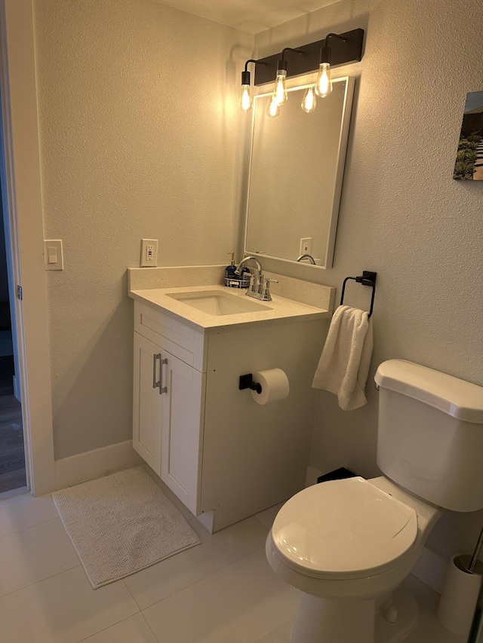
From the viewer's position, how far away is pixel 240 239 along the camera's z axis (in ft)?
7.95

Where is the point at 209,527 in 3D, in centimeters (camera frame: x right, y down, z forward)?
(-14, 87, 191)

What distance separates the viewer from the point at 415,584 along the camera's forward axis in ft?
5.61

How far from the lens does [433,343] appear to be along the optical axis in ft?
5.28

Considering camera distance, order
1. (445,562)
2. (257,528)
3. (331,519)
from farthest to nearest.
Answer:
(257,528) → (445,562) → (331,519)

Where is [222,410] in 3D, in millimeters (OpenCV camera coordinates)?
(-76, 349, 1770)

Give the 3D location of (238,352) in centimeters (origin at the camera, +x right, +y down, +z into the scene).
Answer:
(-1, 12, 175)

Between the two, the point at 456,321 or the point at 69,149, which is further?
the point at 69,149

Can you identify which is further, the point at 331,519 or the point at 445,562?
the point at 445,562

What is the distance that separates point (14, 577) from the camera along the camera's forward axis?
63.5 inches

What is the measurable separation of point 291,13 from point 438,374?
5.31ft

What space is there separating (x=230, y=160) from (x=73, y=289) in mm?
1006

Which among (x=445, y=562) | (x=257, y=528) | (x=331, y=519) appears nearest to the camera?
(x=331, y=519)

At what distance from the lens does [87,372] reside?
2.10 metres

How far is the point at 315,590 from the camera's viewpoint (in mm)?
1187

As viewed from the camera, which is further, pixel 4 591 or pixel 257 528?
pixel 257 528

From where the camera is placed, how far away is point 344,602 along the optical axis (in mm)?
1347

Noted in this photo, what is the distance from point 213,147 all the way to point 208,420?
4.33 feet

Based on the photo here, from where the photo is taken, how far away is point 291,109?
80.1 inches

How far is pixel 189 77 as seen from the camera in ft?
6.73

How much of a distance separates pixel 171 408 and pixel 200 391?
0.27 meters

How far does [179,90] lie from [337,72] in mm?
702

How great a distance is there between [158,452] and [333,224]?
4.17 feet
